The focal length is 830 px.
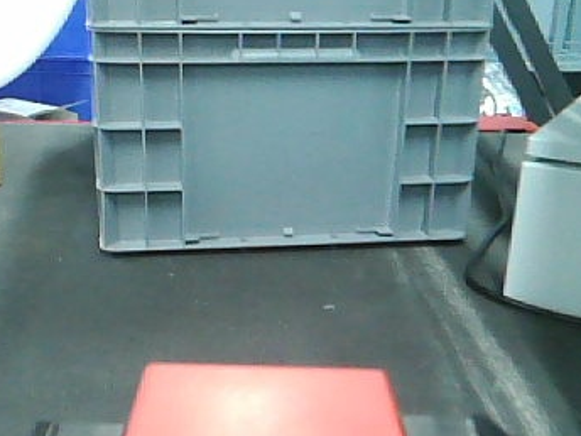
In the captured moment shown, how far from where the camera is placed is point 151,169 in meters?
0.82

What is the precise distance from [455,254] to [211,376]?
779mm

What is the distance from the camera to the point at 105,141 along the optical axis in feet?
2.55

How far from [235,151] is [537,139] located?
28.6 cm

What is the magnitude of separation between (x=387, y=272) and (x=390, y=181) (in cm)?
10.3

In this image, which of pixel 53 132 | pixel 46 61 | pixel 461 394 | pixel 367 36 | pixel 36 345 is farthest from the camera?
pixel 46 61

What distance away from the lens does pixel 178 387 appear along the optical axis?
110 mm

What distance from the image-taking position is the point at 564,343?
683 millimetres

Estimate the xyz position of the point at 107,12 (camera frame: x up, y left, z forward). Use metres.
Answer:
(0.187, 0.167, 0.761)

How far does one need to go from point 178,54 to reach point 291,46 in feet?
0.35

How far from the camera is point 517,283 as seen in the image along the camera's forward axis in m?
0.74

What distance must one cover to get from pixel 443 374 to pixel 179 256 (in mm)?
320

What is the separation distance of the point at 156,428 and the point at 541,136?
0.66 m

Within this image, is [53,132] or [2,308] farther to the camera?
[53,132]

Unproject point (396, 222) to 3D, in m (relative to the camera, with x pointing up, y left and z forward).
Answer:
(-0.005, -0.110, 0.878)

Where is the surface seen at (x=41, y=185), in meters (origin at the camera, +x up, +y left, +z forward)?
(0.042, 0.319, 1.056)

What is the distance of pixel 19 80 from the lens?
5.291 feet

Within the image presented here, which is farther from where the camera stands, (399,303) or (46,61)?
(46,61)

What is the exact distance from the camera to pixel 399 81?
0.83 metres

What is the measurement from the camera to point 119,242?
83.6 cm

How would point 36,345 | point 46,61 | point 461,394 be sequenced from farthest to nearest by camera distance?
point 46,61 > point 36,345 > point 461,394

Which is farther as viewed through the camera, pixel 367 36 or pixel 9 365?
pixel 367 36

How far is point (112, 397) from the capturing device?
1.943 feet
